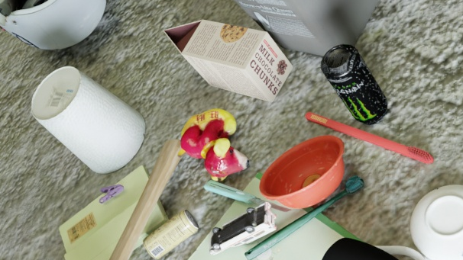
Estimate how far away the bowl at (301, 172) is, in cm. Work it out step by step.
Endpoints: (259, 190), (343, 148)
Actual size ~ 12.8 cm
Size in pixels = sqrt((343 - 259)**2 + (190 - 148)**2) = 94 px
Focal length ~ 700 px
Depth = focal length * actual size / size in pixels = 700 * 12.8 / 94 = 95.3 cm
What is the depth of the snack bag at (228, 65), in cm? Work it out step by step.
Endpoints: (165, 32), (292, 68)
Actual size ~ 21.5 cm
Size in pixels = sqrt((292 - 165)**2 + (68 - 32)**2) = 132 px
Depth = focal length * actual size / size in pixels = 700 * 21.5 / 132 = 114.0 cm
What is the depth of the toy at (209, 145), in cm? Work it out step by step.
Endpoints: (215, 109), (215, 181)
Actual size ~ 11.1 cm
Size in pixels = 181 - 109 = 72 px
Depth = focal length * actual size / size in pixels = 700 * 11.1 / 72 = 107.9 cm
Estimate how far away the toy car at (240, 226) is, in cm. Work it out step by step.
Endpoints: (210, 244), (276, 215)
Actual size ~ 10.0 cm
Size in pixels = sqrt((276 - 210)**2 + (244 - 215)**2) = 72 px
Depth = focal length * actual size / size in pixels = 700 * 10.0 / 72 = 97.2 cm
